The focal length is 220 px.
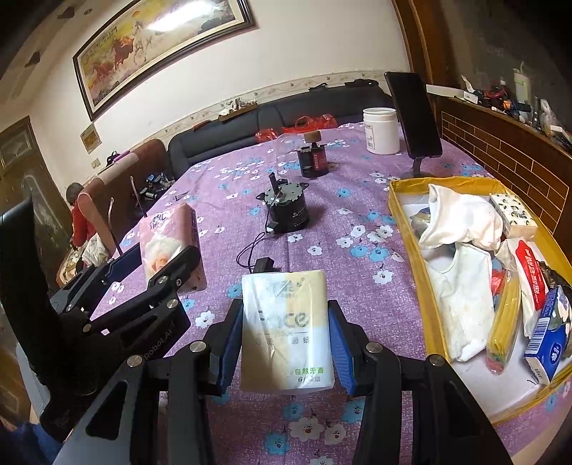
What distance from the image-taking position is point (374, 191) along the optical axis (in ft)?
1.10

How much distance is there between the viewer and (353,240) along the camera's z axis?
27.1cm

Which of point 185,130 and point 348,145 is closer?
point 348,145

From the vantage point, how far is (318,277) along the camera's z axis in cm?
11.8

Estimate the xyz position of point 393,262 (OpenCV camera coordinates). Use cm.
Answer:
(12.3, 1.7, 22.1)

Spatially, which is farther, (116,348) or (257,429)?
(257,429)

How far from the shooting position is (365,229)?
10.44 inches

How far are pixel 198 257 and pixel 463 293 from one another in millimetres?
223

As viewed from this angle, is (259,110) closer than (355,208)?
No

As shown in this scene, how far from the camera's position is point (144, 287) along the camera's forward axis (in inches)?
12.29

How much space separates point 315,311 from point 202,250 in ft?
0.91

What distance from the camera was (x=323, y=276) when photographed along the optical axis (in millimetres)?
118

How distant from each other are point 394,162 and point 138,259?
475 millimetres

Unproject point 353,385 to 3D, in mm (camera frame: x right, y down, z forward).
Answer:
(25, 49, 64)

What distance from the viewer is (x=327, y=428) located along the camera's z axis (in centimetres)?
12.3

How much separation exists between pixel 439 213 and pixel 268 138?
1.27 meters

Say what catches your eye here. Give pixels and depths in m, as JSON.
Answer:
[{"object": "bench", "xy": [322, 229], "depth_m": 0.307}, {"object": "yellow tray", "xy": [400, 211], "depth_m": 0.232}, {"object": "white pack", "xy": [286, 329], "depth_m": 0.105}]

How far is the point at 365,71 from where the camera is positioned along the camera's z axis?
1249 millimetres
